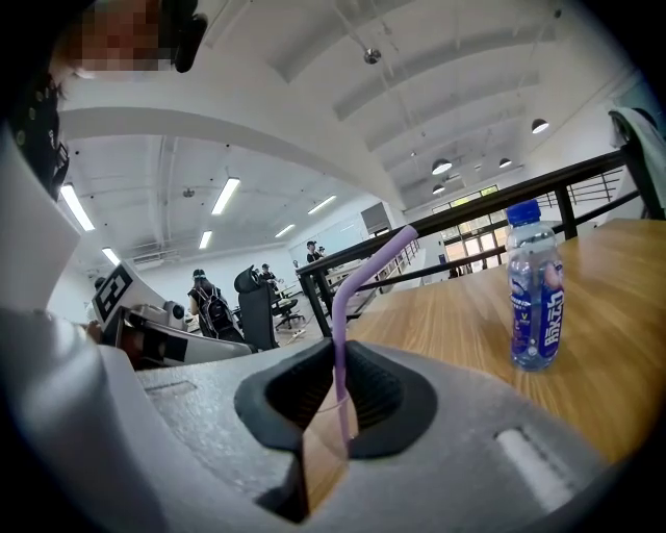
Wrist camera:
I'd like the distance from the camera to the point at column 440, row 304. In cm, please. Digits only. -> 40.4
If I'm looking through this camera, how far away is the straw at column 364, row 276 (cm)? Digits only. -> 10.0
I'd like to know which is nearer the camera: the point at column 227, row 186 or the point at column 416, row 200. -> point at column 227, row 186
Estimate the distance from the camera to the point at column 444, row 294. In cm, please. Digits only. -> 45.4
